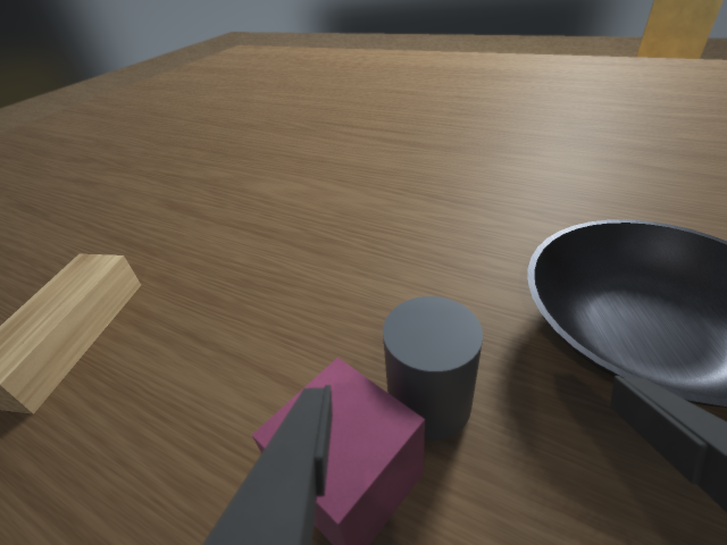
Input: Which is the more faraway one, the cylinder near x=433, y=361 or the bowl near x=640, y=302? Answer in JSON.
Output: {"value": "bowl"}
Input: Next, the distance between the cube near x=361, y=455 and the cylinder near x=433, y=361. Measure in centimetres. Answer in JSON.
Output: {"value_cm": 3.7}
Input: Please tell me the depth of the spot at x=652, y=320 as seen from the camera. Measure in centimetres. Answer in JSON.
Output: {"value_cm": 19.3}
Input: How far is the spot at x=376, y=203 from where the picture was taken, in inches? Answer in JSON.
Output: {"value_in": 11.9}
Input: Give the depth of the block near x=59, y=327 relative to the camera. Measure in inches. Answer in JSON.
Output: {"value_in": 7.8}
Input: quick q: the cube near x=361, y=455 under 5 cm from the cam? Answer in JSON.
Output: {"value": false}
